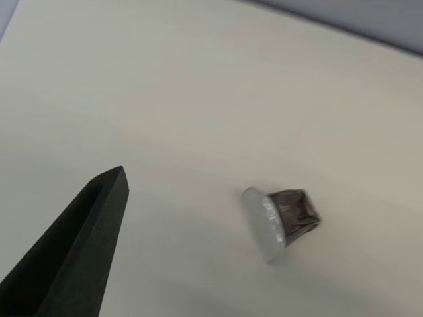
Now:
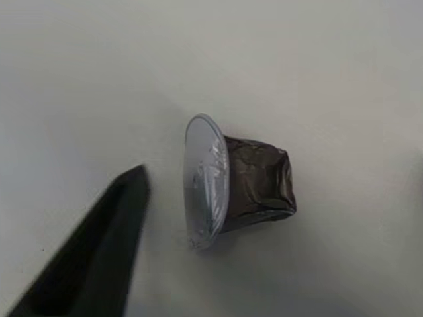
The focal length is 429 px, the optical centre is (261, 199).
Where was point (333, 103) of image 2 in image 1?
[318, 155]
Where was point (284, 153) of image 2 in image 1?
[302, 191]
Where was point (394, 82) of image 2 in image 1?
[348, 131]
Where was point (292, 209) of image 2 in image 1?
[319, 220]
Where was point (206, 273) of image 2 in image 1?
[283, 273]
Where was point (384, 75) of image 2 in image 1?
[341, 129]
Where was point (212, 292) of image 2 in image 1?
[289, 282]
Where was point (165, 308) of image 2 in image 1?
[266, 300]
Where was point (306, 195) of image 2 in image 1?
[322, 210]
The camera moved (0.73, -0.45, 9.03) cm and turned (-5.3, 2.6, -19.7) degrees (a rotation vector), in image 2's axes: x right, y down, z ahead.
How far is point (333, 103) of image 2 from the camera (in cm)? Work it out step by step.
Match in image 1: (318, 155)
Lens distortion: small
Without the rotation = (318, 155) rotated by (5.3, -2.6, 19.7) degrees = (318, 134)
Disparity in y = 134 − 103 = 31 px
Pixels from centre = 134 − 199 = -65 px
Depth = (focal length × move down − pixels from centre × move ahead) / disparity = (429 × (-0.45) − (-65) × 9.03) / 31 = (-193.05 − (-586.95)) / 31 = 393.9 / 31 = 12.7 cm
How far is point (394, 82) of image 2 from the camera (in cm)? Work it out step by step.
Match in image 1: (348, 131)
Lens distortion: small
Without the rotation = (348, 131) rotated by (5.3, -2.6, 19.7) degrees = (354, 122)
Disparity in x = 354 − 394 = -40 px
Pixels from centre = 354 − 261 = 93 px
Depth = (focal length × move right − pixels from centre × move ahead) / disparity = (429 × 0.73 − 93 × 9.03) / (-40) = (313.17 − 839.79) / (-40) = -526.62 / (-40) = 13.2 cm
